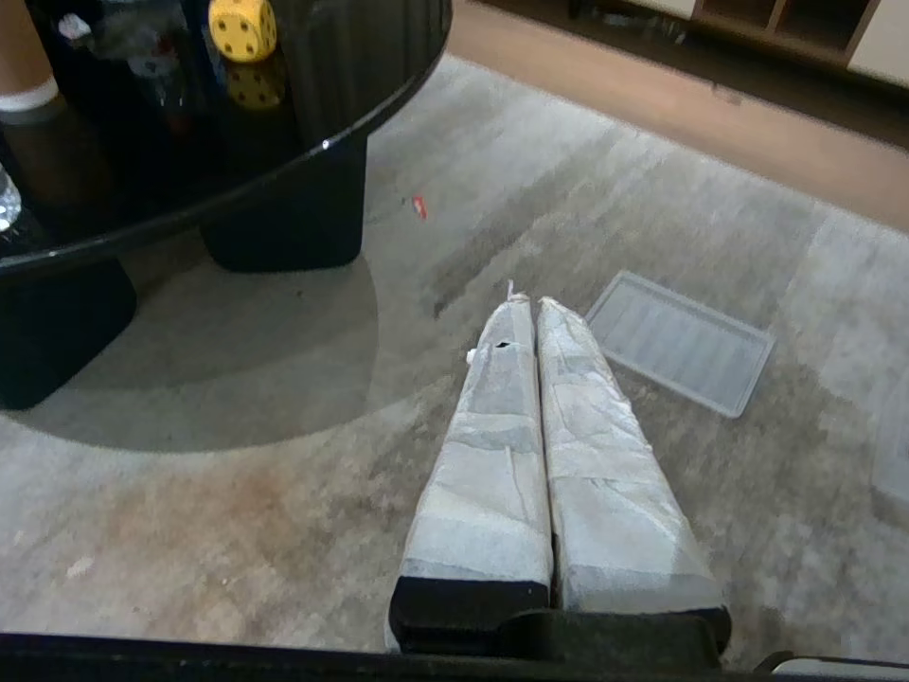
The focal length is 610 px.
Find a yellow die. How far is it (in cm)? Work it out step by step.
Pixel: (252, 45)
Opposite edges: (209, 31), (276, 31)
Span in the image = 276 - 209 = 67 px
Actual span ≈ 6.1 cm
Distance from the camera = focal length · actual span / span in the image = 610 · 6.1 / 67 = 55.5 cm
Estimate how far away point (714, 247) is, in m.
1.096
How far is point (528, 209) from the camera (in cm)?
114.6
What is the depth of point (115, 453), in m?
0.803
